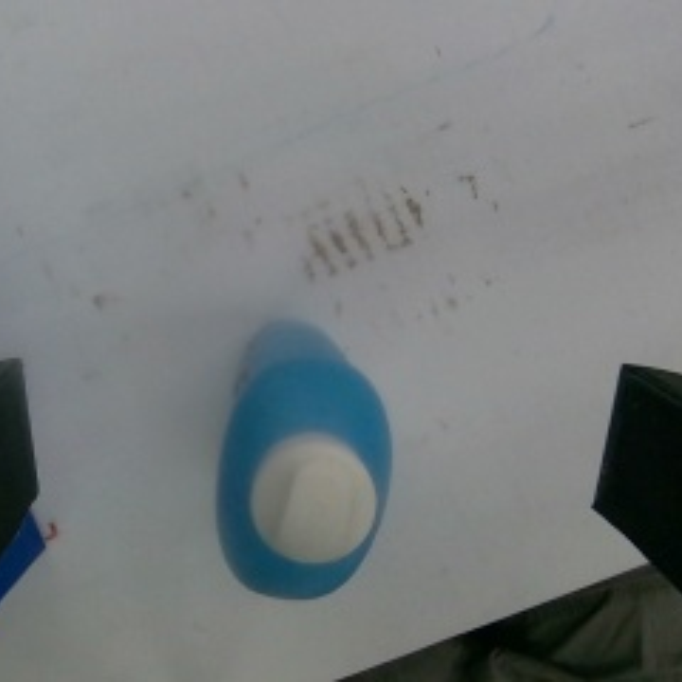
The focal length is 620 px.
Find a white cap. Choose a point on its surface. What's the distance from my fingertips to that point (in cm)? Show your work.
Where the fingertips would meet: pixel (303, 382), depth: about 11.4 cm
White cap: pixel (311, 498), depth: about 15.7 cm
Ahead = object depth - fingertip depth = 15.7 - 11.4 = 4.3 cm
Right of the fingertips: about 0.6 cm
Down from the fingertips: about 3.2 cm
Straight-line distance = sqrt(ahead^2 + right^2 + down^2) = sqrt(4.3^2 + 0.6^2 + 3.2^2) = 5.4 cm
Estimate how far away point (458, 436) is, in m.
0.350
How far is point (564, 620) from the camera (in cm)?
48.3
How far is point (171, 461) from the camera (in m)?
0.352
